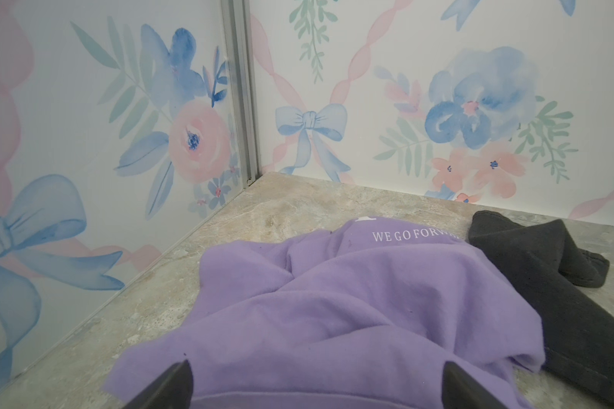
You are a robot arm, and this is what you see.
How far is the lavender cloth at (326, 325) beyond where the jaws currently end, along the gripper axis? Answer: ~2.4 in
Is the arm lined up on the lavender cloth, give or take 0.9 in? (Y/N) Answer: N
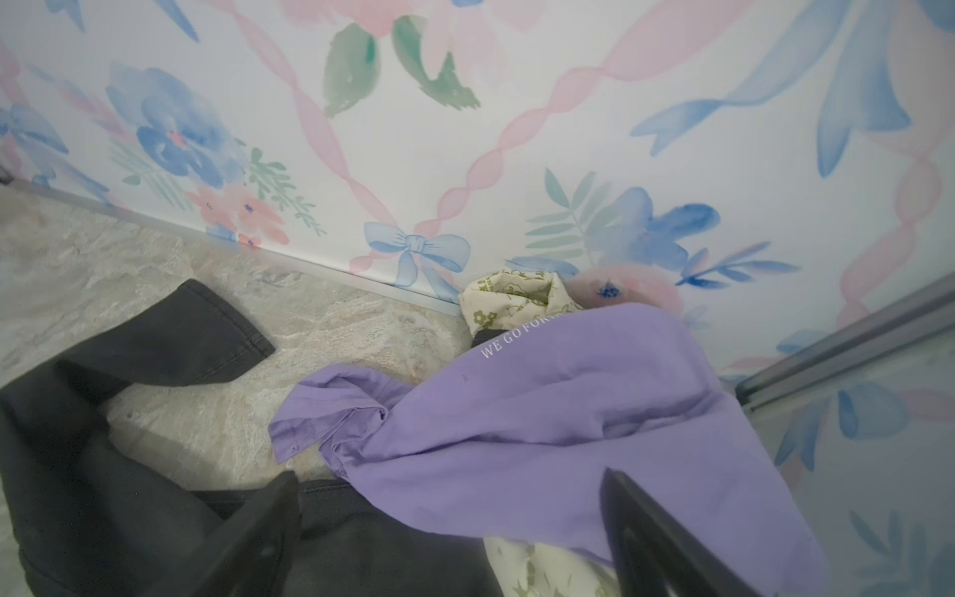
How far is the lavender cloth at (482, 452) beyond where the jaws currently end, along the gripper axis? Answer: ~5.2 in
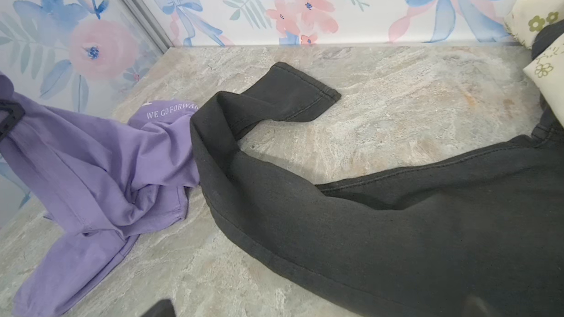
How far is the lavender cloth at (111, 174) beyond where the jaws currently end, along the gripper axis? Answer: ~11.0 in
